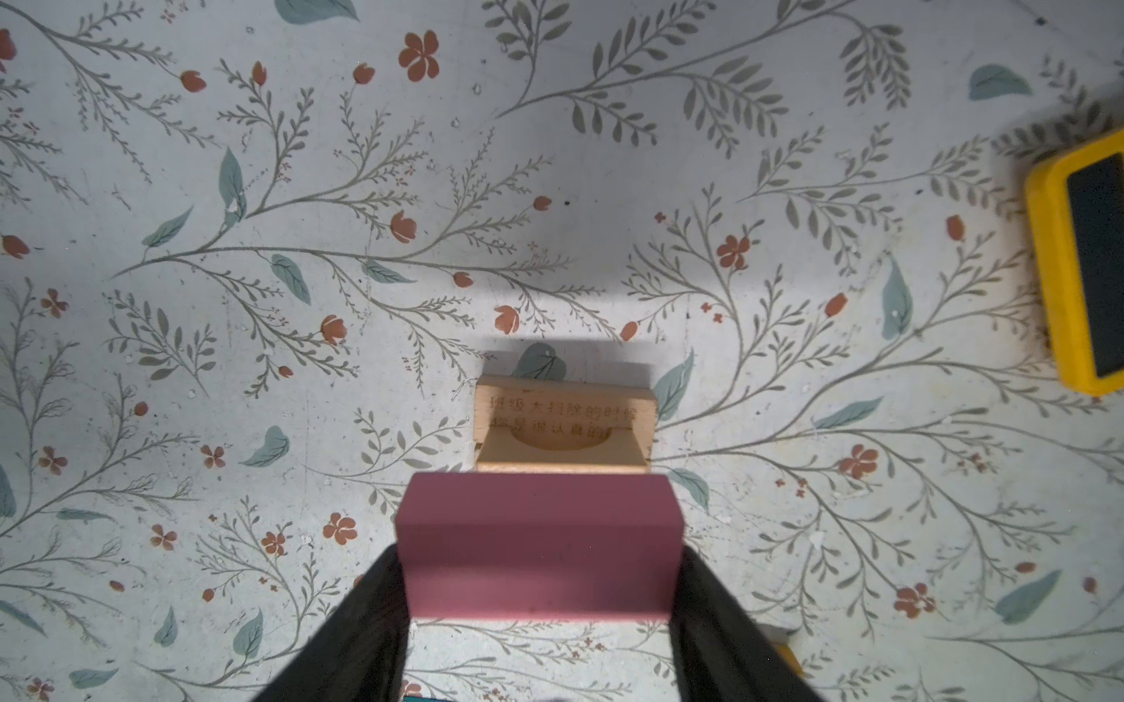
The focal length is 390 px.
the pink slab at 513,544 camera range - 85 millimetres.
